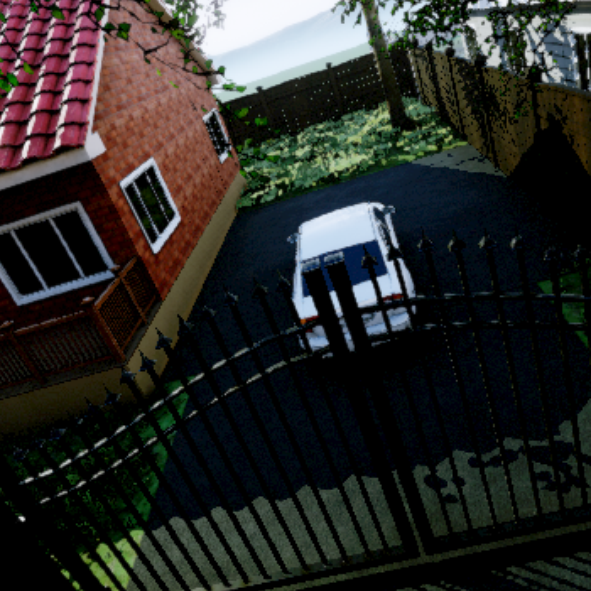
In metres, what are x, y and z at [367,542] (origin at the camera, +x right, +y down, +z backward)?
(0.69, 2.31, -5.04)

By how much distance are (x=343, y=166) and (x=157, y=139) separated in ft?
21.4

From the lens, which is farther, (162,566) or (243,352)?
(162,566)

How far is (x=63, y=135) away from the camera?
26.7 ft

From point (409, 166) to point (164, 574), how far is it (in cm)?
1219

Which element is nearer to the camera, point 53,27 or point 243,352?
point 243,352

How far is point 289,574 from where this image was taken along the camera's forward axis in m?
4.85

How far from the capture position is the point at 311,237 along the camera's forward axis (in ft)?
26.9

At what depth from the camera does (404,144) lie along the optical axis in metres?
16.6

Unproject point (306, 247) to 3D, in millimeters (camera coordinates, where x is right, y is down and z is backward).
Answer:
(189, -727, -8018)

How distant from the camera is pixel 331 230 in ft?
26.7

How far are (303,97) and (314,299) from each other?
23.0 meters

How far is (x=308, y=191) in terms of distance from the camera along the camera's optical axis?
16.1 metres

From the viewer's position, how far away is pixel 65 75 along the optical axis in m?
9.25

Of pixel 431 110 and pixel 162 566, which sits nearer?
pixel 162 566

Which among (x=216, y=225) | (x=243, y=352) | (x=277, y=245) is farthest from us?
(x=216, y=225)

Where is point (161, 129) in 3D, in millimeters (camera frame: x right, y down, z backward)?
(-2943, -3724, -12245)

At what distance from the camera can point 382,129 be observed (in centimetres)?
1951

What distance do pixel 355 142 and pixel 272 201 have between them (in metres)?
4.37

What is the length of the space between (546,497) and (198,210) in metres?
10.3

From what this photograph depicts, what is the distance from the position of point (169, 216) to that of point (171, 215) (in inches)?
5.0

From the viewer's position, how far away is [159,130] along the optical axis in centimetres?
1211

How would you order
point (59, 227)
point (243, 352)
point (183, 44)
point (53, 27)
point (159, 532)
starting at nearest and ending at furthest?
point (243, 352), point (159, 532), point (59, 227), point (53, 27), point (183, 44)
